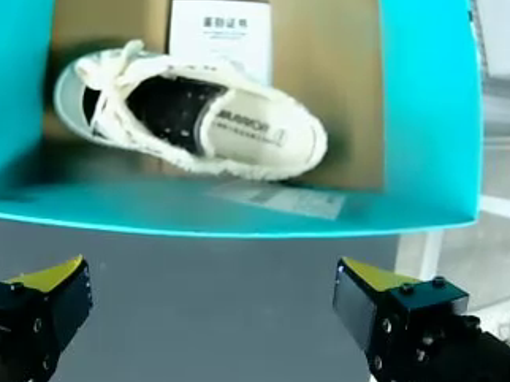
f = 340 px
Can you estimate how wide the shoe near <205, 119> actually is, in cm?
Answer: 8.2 centimetres
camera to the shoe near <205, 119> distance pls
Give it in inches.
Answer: 10.0 inches from the camera.
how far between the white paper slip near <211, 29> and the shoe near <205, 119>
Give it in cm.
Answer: I'd say 13.8 centimetres.
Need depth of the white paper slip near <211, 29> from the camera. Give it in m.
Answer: Depth: 0.344 metres.
